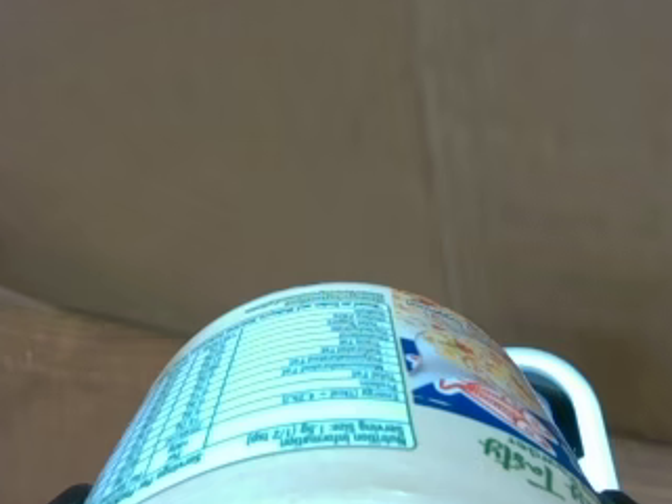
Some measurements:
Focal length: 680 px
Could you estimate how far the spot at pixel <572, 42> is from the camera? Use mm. 191mm.
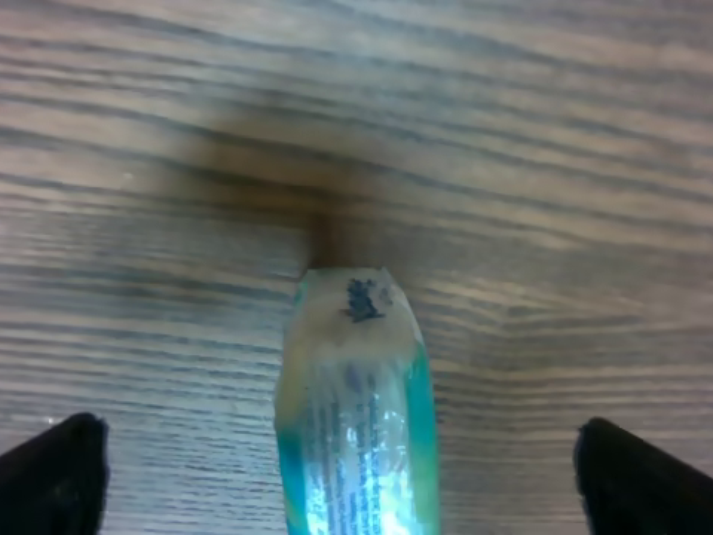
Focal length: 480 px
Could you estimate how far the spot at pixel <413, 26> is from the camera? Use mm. 117mm.
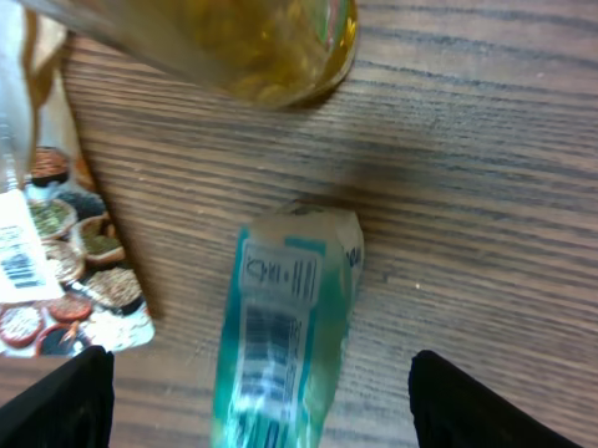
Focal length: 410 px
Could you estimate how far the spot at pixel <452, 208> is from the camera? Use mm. 131mm.
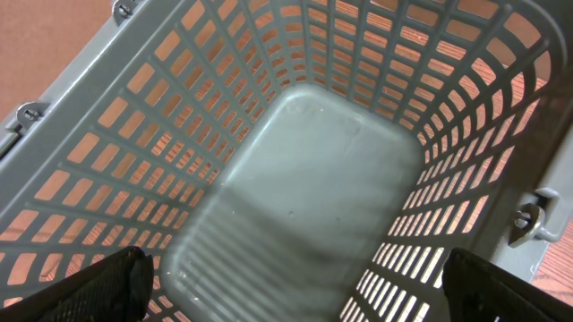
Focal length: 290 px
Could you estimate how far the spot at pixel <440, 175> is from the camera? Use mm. 262mm.
